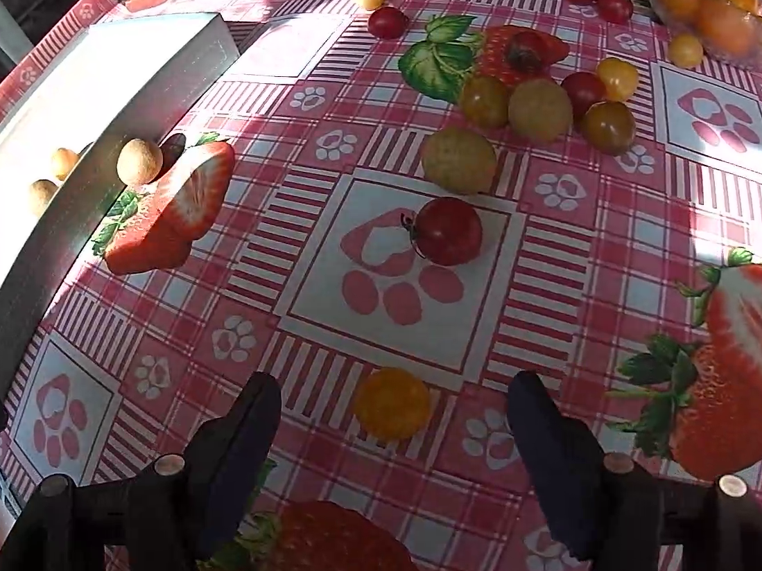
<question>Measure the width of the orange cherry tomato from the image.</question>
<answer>23 millimetres, roughly.</answer>
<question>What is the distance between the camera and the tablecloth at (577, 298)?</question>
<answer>Roughly 133 millimetres.</answer>
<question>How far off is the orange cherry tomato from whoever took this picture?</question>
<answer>The depth is 114 millimetres.</answer>
